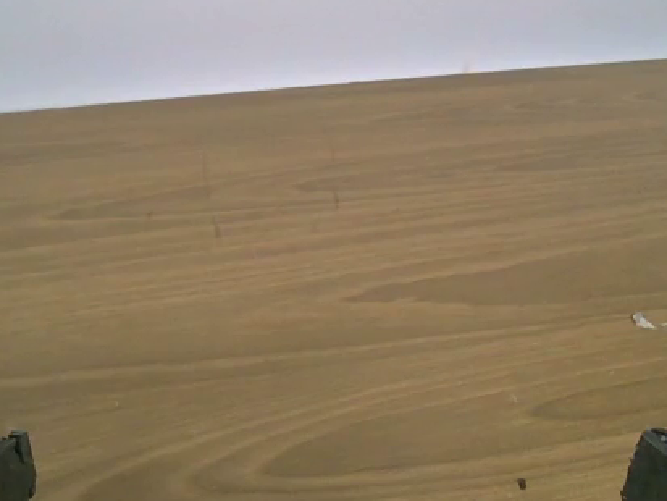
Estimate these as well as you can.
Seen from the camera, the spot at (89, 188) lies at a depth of 0.337 m.
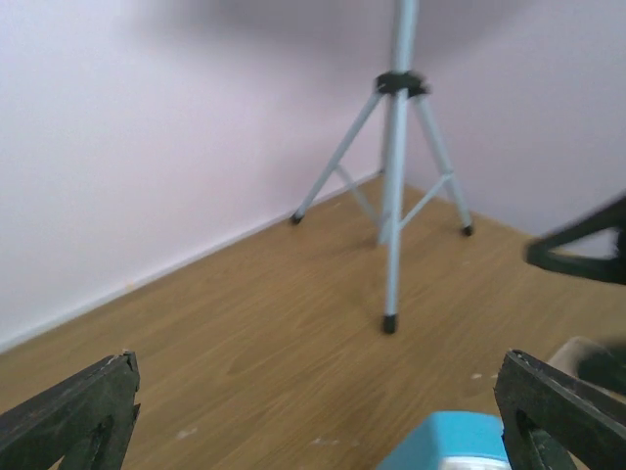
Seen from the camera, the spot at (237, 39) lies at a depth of 0.565 m.
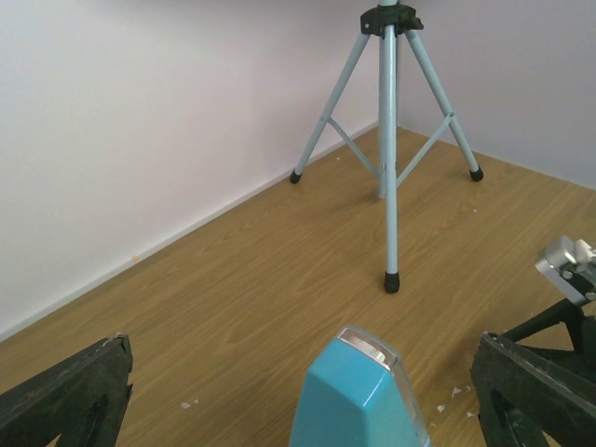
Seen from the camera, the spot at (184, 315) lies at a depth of 0.480 m.
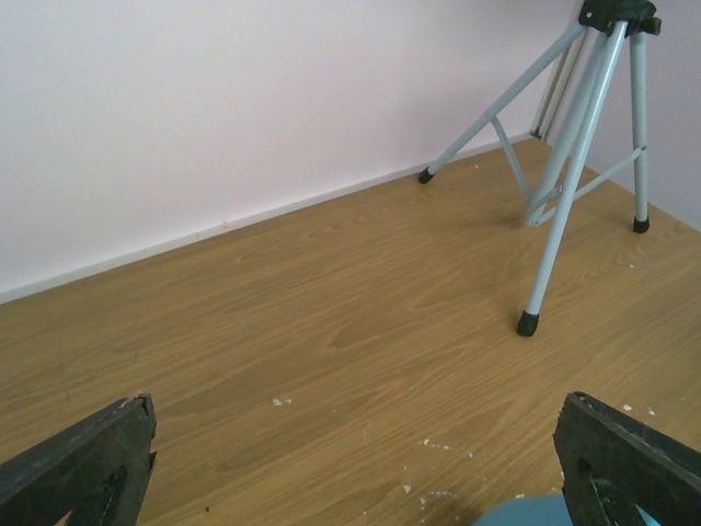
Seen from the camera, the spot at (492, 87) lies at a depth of 0.714 m.
